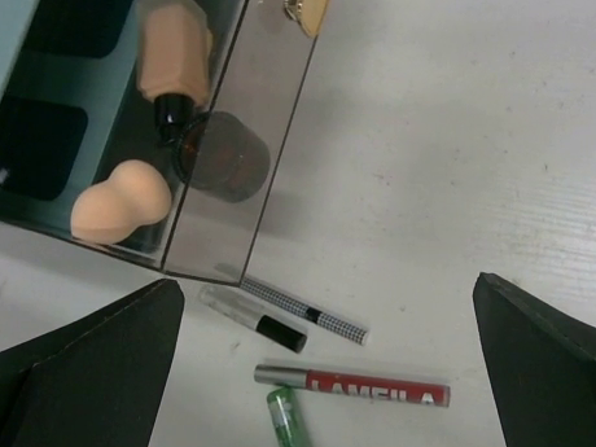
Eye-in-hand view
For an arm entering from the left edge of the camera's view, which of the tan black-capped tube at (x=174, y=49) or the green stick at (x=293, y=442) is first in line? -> The tan black-capped tube
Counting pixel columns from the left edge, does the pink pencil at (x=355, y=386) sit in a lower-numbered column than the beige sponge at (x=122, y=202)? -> No
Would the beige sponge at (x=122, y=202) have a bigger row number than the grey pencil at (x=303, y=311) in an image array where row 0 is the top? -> No
